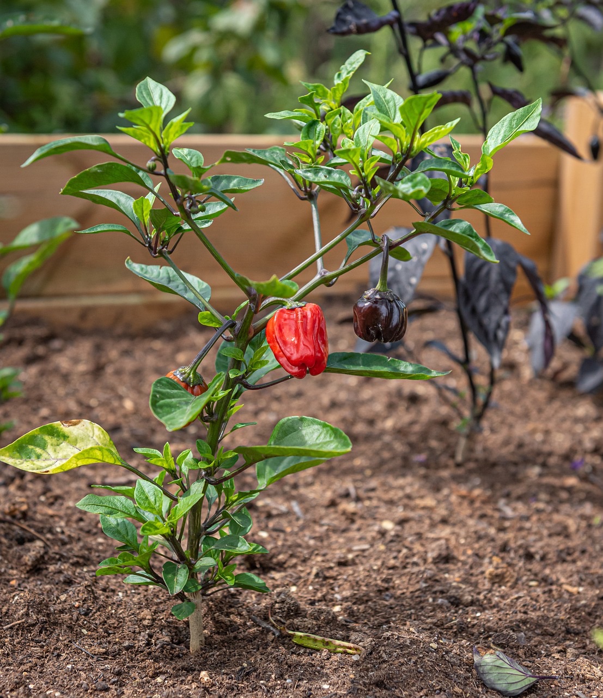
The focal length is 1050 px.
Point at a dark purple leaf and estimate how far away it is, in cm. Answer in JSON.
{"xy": [488, 296], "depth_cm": 82.9}
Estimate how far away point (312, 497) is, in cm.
91.1
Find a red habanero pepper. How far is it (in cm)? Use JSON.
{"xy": [299, 339], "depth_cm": 56.8}
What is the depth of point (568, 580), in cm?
80.0
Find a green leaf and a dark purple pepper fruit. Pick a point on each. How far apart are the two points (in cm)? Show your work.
Green leaf: at (378, 367), depth ≈ 59.8 cm
Dark purple pepper fruit: at (380, 316), depth ≈ 58.8 cm
Difference in the image plane ≈ 2.9 cm
Depth difference = 59.8 - 58.8 = 1.0 cm
Total distance = sqrt(difference in the image plane^2 + depth difference^2) = sqrt(2.9^2 + 1.0^2) = 3.1 cm
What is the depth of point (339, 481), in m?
0.94
